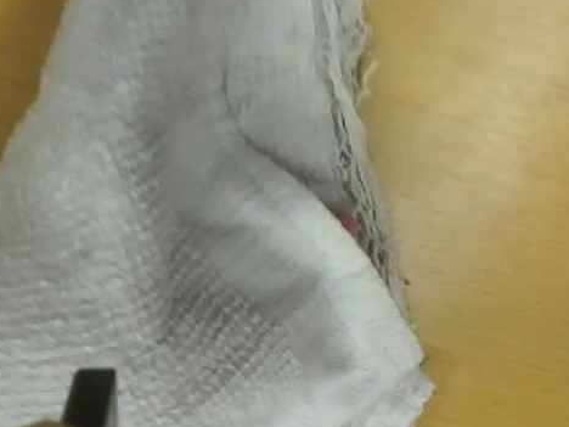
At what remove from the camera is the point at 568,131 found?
1.142ft

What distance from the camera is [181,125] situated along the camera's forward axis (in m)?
0.30

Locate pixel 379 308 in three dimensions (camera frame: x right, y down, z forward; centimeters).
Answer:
(3.3, 3.4, 32.0)

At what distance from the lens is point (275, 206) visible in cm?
30.4

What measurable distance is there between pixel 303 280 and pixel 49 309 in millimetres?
87

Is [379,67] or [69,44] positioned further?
[379,67]

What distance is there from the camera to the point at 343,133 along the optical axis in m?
0.33

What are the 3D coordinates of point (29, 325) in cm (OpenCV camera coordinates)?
(-8.7, 3.8, 29.7)

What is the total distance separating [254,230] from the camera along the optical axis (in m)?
0.30

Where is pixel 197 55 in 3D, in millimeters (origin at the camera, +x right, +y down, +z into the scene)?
(-29, -52, 298)

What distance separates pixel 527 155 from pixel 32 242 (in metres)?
0.19

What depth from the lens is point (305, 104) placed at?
0.33m

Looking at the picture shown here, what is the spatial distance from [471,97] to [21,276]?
17.5 centimetres

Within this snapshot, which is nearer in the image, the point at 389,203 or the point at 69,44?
the point at 69,44

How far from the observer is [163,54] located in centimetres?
28.5

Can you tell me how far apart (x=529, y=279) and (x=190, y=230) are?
15.2cm

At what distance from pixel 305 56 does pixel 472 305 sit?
0.434ft

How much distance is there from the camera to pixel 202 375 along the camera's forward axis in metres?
0.31

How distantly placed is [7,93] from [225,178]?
0.301 ft

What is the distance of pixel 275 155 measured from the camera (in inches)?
12.84
